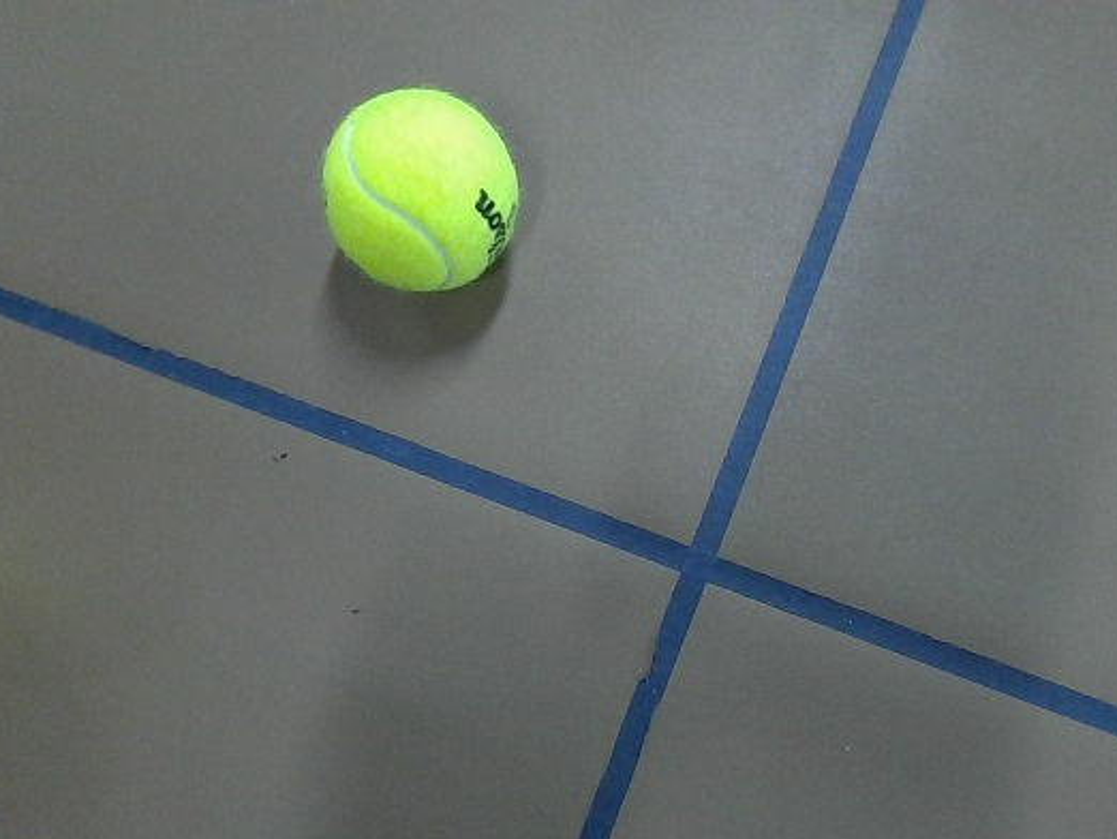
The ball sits 32 centimeters from the camera.
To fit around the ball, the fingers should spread 6 centimeters.
